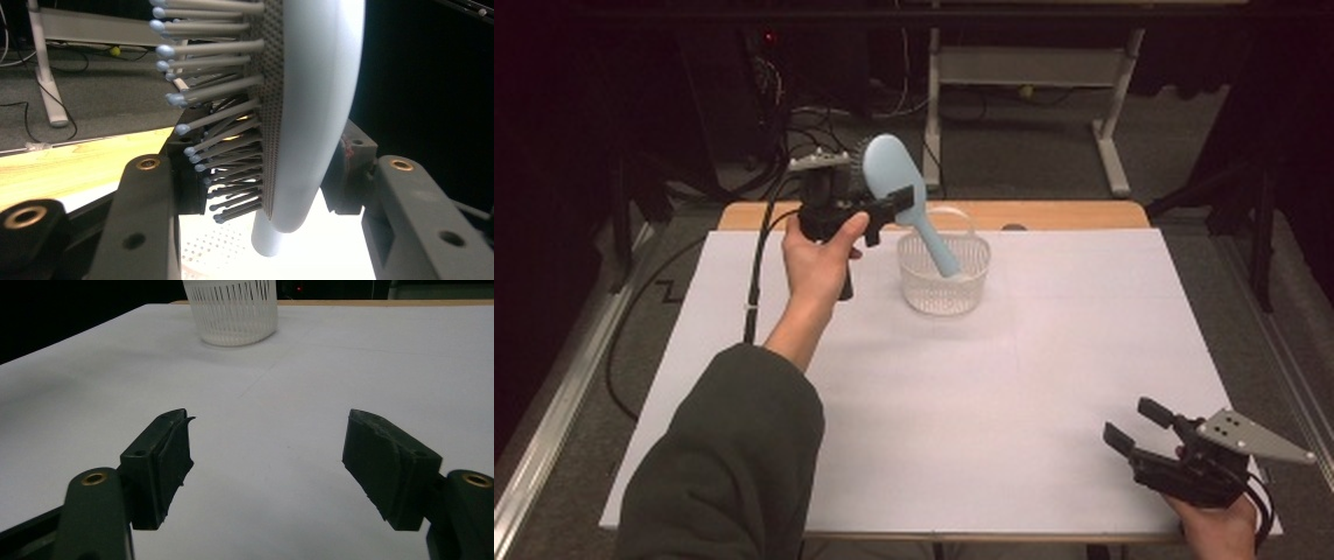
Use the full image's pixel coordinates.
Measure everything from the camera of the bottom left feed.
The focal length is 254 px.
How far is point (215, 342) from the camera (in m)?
0.361
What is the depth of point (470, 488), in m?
0.061
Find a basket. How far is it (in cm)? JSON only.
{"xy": [233, 309], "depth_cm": 31.6}
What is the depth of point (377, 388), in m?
0.226
